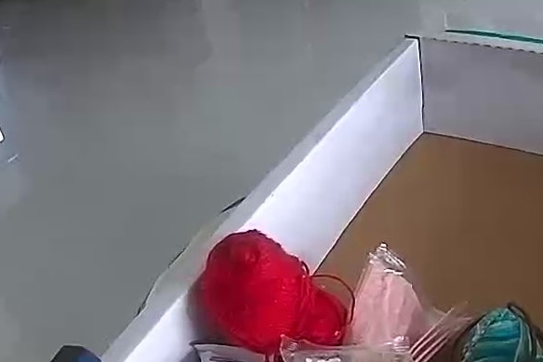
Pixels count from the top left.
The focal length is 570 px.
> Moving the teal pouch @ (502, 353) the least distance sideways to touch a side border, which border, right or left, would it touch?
right
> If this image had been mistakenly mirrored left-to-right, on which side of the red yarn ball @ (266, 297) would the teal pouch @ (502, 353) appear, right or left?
left
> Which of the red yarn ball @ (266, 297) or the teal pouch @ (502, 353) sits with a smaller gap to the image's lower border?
the teal pouch
